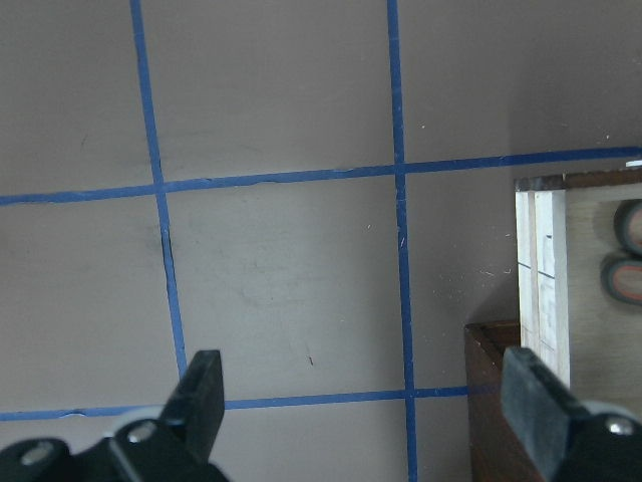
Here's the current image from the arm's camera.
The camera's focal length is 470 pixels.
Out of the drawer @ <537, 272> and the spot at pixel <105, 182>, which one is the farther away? spot at pixel <105, 182>
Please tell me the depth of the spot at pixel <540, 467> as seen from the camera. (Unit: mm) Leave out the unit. 118
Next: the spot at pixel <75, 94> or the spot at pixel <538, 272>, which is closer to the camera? spot at pixel <538, 272>
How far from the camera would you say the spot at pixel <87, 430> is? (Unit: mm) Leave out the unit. 511
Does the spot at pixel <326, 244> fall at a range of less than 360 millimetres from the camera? no
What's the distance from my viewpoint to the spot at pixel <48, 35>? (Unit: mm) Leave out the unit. 445
